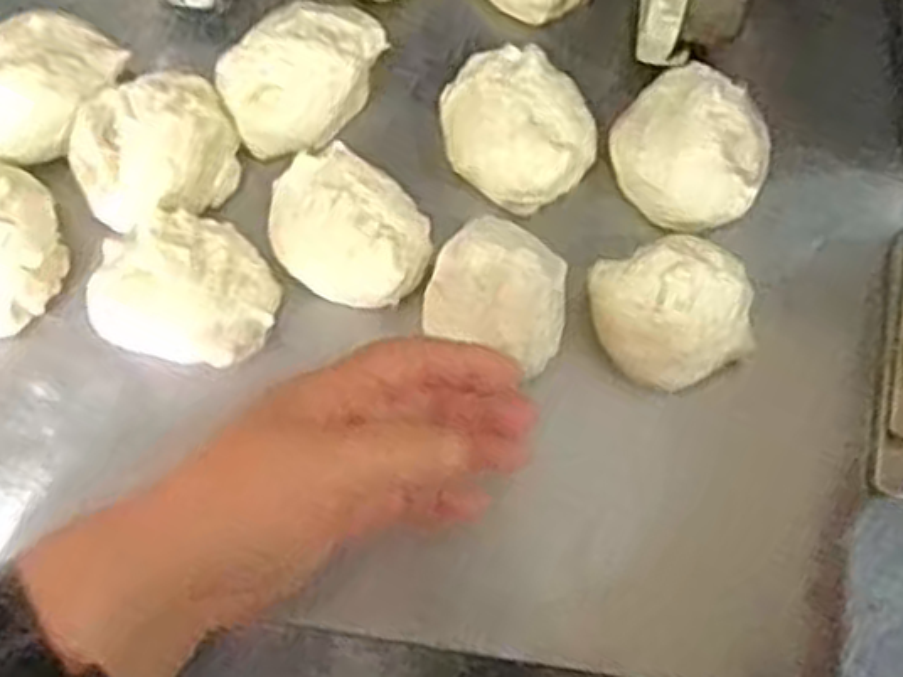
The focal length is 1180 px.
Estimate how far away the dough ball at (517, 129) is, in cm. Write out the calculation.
Endpoints: (458, 70), (574, 187)
Actual size ≈ 7.6 cm
Size in the image = sqrt((574 - 458)^2 + (187 - 70)^2) = 165 px
Depth = focal length * actual size / size in the image = 1180 * 7.6 / 165 = 54.4 cm
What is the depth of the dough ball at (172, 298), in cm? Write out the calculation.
Endpoints: (85, 291), (282, 291)
Actual size ≈ 8.6 cm
Size in the image = 282 - 85 = 197 px
Depth = focal length * actual size / size in the image = 1180 * 8.6 / 197 = 51.5 cm
